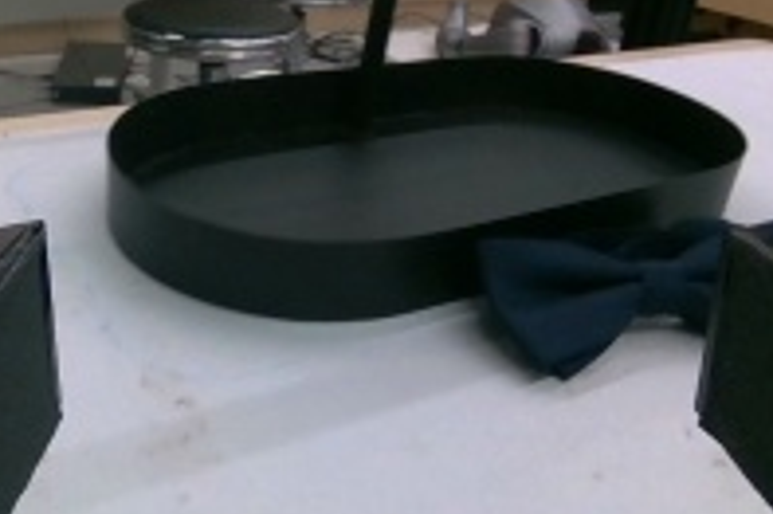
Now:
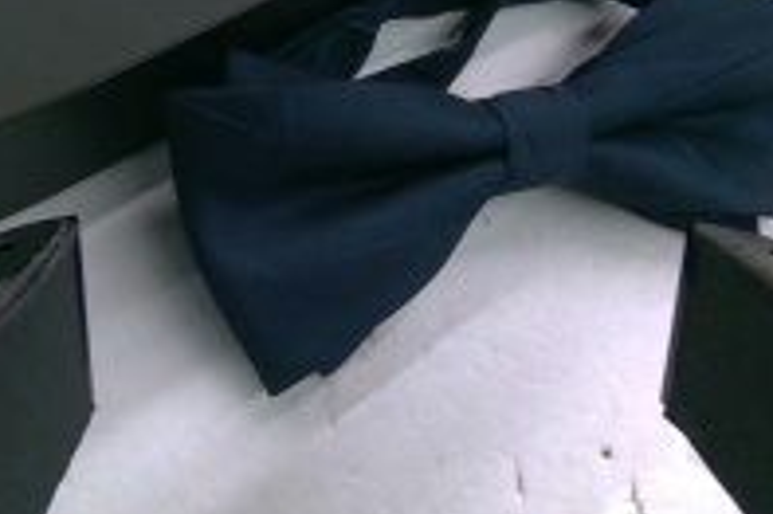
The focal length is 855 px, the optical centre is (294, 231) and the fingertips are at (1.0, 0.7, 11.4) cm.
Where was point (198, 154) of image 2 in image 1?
[492, 266]
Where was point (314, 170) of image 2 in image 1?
[546, 276]
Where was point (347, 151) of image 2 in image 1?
[561, 267]
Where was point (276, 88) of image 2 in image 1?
[525, 242]
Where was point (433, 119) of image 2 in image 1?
[601, 260]
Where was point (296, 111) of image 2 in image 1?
[535, 250]
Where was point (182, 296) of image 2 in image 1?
[482, 349]
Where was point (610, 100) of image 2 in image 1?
[692, 262]
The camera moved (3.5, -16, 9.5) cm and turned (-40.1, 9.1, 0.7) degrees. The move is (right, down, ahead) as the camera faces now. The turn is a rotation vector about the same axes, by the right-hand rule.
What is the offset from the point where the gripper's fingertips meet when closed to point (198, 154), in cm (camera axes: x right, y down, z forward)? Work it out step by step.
In image 1: (492, 266)
Lens distortion: small
Without the rotation = (492, 266) rotated by (40.1, -9.1, -0.7) degrees = (375, -426)
Shift in y = -426 - 154 = -580 px
Pixels from centre = -426 - 231 = -657 px
Depth = (focal length * move down - pixels from centre * move ahead) / shift = (855 * (-16) - (-657) * 9.5) / (-580) = (-13680 - (-6241.5)) / (-580) = -7438.5 / (-580) = 12.8 cm
Right of the camera = (x - centre x) * depth / focal length = (198 - 294) * 12.8 / 855 = -1.4 cm
Down from the camera = (y - centre y) * depth / focal length = (154 - 231) * 12.8 / 855 = -1.2 cm
From the fingertips = (right, down, depth) - fingertips = (-1.4, -1.2, 12.8) - (1.0, 0.7, 11.4) = (-2.4, -1.9, 1.4) cm
Between the fingers? no
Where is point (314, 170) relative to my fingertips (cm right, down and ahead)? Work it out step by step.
In image 1: (546, 276)
Lens distortion: small
Without the rotation = (546, 276) rotated by (40.1, -9.1, -0.7) degrees = (438, -408)
Shift in y = -408 - 170 = -578 px
Pixels from centre = -408 - 231 = -639 px
Depth = (focal length * move down - pixels from centre * move ahead) / shift = (855 * (-16) - (-639) * 9.5) / (-578) = (-13680 - (-6070.5)) / (-578) = -7609.5 / (-578) = 13.2 cm
Right of the camera = (x - centre x) * depth / focal length = (314 - 294) * 13.2 / 855 = 0.3 cm
Down from the camera = (y - centre y) * depth / focal length = (170 - 231) * 13.2 / 855 = -0.9 cm
From the fingertips = (right, down, depth) - fingertips = (0.3, -0.9, 13.2) - (1.0, 0.7, 11.4) = (-0.7, -1.6, 1.8) cm
Between the fingers? no
